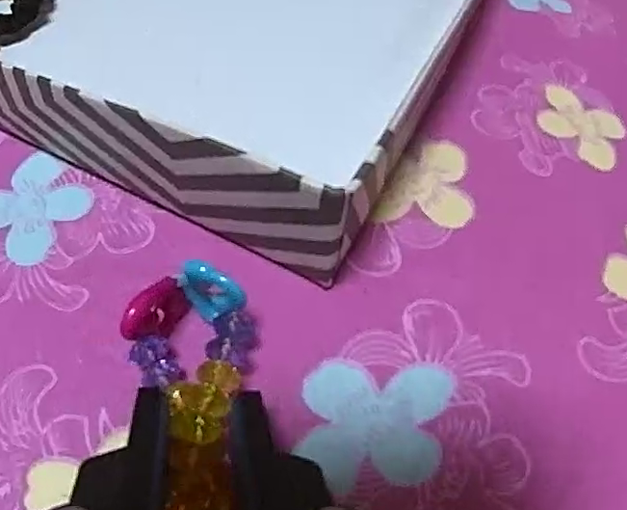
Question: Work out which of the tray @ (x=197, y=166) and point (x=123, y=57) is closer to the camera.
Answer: The tray @ (x=197, y=166)

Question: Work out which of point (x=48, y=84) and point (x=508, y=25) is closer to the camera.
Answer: Point (x=48, y=84)

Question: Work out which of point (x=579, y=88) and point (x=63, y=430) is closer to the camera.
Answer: Point (x=63, y=430)

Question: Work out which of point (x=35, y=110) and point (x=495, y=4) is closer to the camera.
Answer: Point (x=35, y=110)

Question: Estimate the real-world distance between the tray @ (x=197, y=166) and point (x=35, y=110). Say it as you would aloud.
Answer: Two inches

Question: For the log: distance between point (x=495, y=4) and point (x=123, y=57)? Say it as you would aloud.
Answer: Six inches

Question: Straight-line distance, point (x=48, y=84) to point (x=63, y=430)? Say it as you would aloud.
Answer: Three inches

